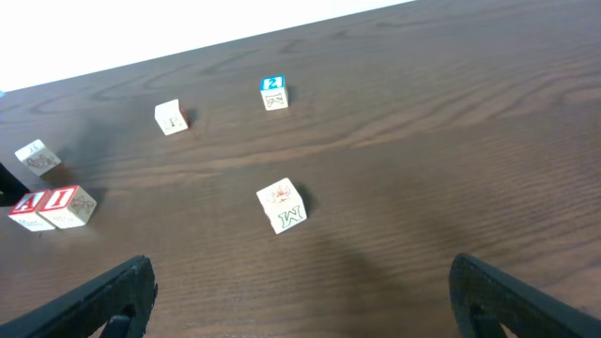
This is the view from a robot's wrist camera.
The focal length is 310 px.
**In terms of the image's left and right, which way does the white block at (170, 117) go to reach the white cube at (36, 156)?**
Left.

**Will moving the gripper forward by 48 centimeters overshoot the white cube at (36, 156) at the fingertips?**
Yep.

